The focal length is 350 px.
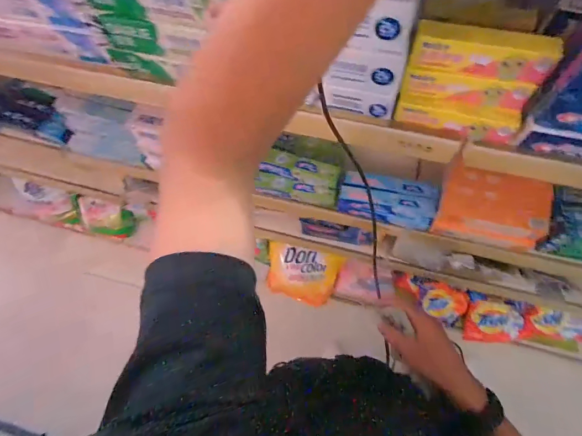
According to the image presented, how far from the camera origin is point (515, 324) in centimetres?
120.2

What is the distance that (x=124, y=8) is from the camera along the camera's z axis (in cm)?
43.4

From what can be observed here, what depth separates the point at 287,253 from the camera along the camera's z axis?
133.0cm

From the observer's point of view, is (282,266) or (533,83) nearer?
(533,83)

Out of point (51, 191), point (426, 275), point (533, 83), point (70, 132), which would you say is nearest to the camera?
point (533, 83)

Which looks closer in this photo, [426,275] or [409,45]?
[409,45]

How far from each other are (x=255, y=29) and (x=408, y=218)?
2.090ft

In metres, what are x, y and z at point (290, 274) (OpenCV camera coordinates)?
(0.002, 0.217, 1.350)

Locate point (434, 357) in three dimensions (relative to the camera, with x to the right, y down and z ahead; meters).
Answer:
(0.195, 0.188, 0.458)

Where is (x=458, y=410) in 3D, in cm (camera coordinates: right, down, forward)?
(21.4, 24.6, 43.1)

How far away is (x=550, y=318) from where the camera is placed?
4.011 ft

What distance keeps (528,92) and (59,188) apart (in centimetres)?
160.1

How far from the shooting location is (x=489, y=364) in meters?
1.295

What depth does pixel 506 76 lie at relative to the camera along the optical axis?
0.377m

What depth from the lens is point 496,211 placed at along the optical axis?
27.44 inches

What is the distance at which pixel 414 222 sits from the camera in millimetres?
749

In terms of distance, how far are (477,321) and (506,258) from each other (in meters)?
0.552

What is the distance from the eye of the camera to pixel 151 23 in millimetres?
437

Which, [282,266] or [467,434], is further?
[282,266]

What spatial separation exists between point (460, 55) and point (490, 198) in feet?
1.343

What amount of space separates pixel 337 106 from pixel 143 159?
2.273ft

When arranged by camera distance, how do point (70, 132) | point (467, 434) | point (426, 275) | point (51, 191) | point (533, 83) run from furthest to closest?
point (51, 191) > point (426, 275) > point (70, 132) > point (467, 434) > point (533, 83)

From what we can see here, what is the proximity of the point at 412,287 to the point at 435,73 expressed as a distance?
103.5 centimetres
